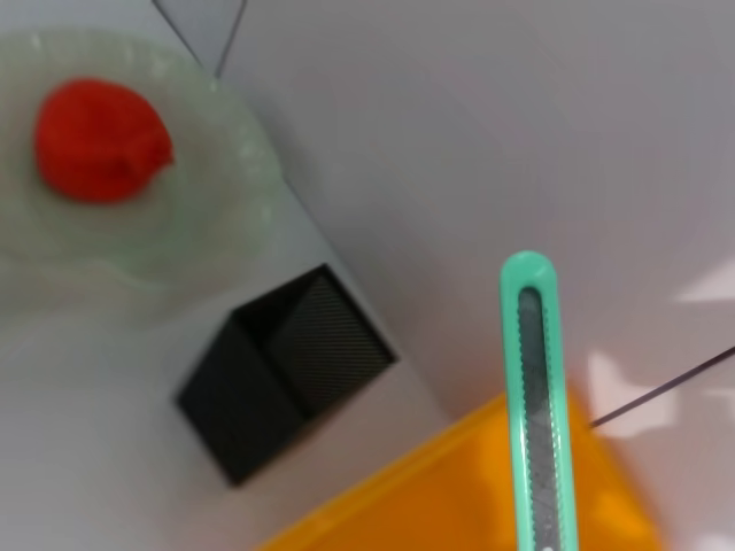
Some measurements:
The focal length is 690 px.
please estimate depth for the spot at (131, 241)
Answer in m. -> Approx. 0.474 meters.
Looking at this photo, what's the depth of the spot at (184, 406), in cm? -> Approx. 42.0 centimeters.
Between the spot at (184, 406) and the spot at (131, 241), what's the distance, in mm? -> Approx. 126 millimeters.
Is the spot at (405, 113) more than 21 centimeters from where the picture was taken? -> Yes.
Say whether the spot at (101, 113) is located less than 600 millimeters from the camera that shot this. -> Yes.
